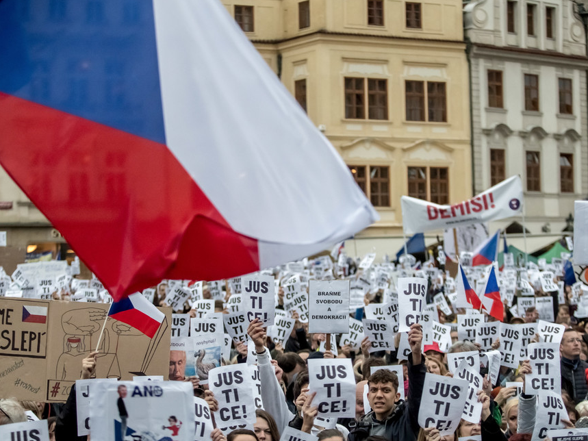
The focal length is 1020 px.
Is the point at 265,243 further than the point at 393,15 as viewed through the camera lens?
No

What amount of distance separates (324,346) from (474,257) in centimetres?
1198

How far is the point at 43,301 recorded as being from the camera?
7984 millimetres

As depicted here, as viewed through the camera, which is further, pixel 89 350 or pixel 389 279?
pixel 389 279

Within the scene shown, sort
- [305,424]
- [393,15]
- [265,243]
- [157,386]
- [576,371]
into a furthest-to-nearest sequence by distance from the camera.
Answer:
1. [393,15]
2. [576,371]
3. [305,424]
4. [265,243]
5. [157,386]

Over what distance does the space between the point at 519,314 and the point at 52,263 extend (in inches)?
432

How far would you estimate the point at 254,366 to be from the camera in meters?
7.53

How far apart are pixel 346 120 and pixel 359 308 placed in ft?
86.8

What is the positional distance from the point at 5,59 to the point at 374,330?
6.35 m

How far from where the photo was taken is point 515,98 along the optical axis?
45.3m

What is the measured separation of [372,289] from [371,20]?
2405 cm

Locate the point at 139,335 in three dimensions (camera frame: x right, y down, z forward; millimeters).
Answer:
(-1215, 904, 8063)

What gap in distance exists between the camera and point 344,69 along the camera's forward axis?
42.0 metres

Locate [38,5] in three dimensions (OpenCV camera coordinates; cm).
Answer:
(-130, -110, 522)

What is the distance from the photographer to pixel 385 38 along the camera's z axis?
4243 centimetres

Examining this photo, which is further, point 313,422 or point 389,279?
point 389,279

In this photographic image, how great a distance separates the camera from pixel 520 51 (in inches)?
1771

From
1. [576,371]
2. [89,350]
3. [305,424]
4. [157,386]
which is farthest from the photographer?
[576,371]

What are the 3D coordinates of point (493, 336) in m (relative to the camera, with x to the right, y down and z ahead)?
(2.27, 1.32, 11.63)

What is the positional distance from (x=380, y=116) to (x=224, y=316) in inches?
1293

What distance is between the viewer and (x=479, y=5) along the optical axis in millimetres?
43936

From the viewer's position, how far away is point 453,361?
29.2 feet

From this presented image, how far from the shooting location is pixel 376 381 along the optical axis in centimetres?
727
